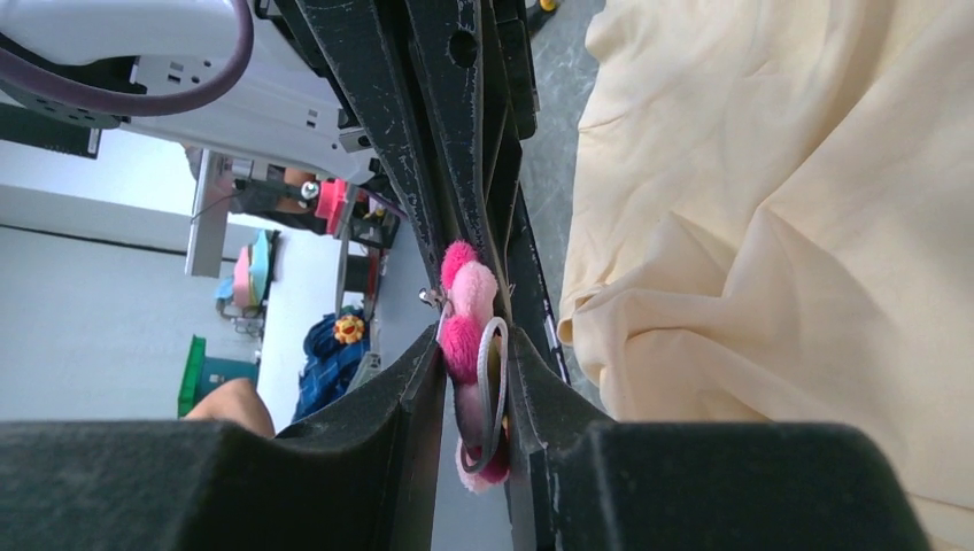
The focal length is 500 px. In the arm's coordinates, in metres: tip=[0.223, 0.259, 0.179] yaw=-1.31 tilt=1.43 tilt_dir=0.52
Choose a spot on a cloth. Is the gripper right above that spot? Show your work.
Cloth: pixel (768, 295)
Where the gripper would land: (750, 375)
Offset right in the picture ≈ 0.003 m
Offset up in the picture ≈ 0.038 m
Picture right, in the arm's axes = (cos(yaw), sin(yaw)) = (cos(-1.31), sin(-1.31)) = (0.258, -0.966)
Picture up, in the arm's axes = (-sin(yaw), cos(yaw)) = (0.966, 0.258)
Move = offset right × picture right + offset up × picture up = 0.003 × (0.258, -0.966) + 0.038 × (0.966, 0.258) = (0.037, 0.007) m
Goal = tip + move = (0.223, 0.259) + (0.037, 0.007) = (0.260, 0.266) m
Length of the move = √(0.037² + 0.007²) = 0.038 m
Lined up (within 0.02 m)? 0.038 ≥ 0.02, so no
